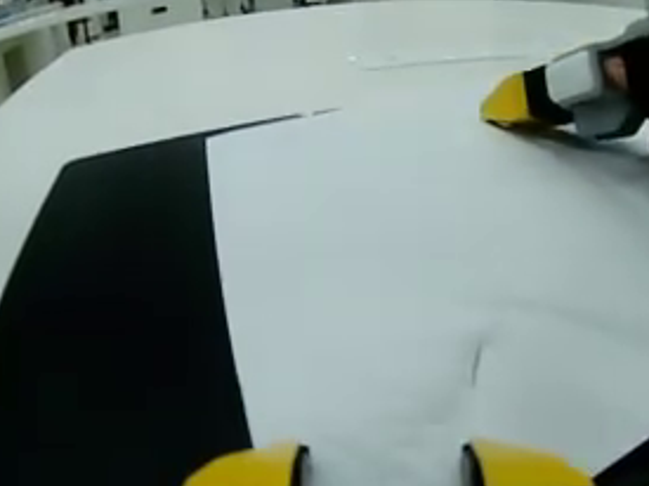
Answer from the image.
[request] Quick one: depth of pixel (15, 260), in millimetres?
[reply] 223
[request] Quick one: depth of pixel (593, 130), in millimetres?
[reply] 229
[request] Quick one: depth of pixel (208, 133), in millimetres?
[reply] 343
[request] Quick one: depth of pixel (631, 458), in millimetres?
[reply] 109
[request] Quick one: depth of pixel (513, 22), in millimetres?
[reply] 729
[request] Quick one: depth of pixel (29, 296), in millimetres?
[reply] 197
